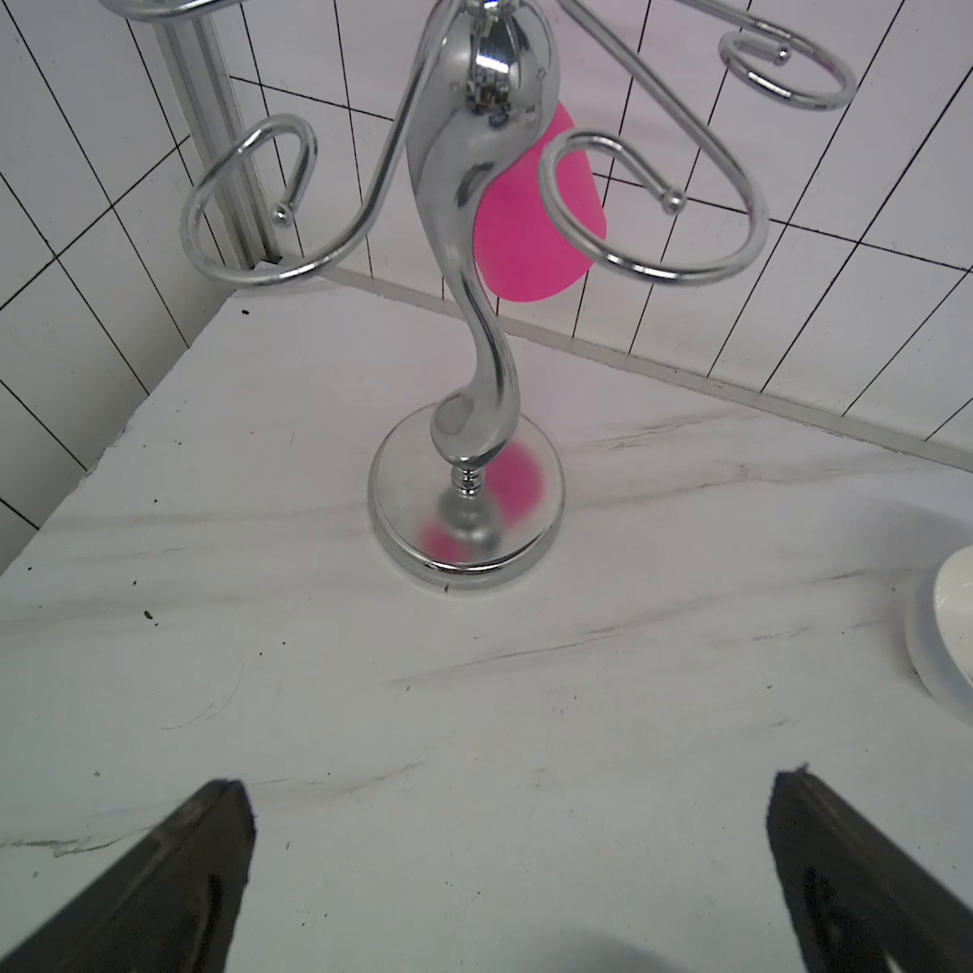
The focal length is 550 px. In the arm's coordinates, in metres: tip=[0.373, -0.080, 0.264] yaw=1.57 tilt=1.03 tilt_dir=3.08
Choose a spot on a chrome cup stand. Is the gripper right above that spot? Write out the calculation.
Chrome cup stand: pixel (464, 471)
Going straight down, the gripper lands at: (443, 834)
Gap right in the image ≈ 0.005 m
Gap up in the image ≈ 0.200 m
Image right, in the arm's axes = (cos(yaw), sin(yaw)) = (cos(1.57), sin(1.57)) = (0.001, 1.000)
Image up, in the arm's axes = (-sin(yaw), cos(yaw)) = (-1.000, 0.001)
Move = gap right × image right + gap up × image up = 0.005 × (0.001, 1.000) + 0.200 × (-1.000, 0.001) = (-0.200, 0.005) m
Goal = tip + move = (0.373, -0.080) + (-0.200, 0.005) = (0.173, -0.075) m
Distance to move = √((-0.200)² + 0.005²) = 0.200 m
Lined up (within 0.02 m)? 0.200 ≥ 0.02, so no
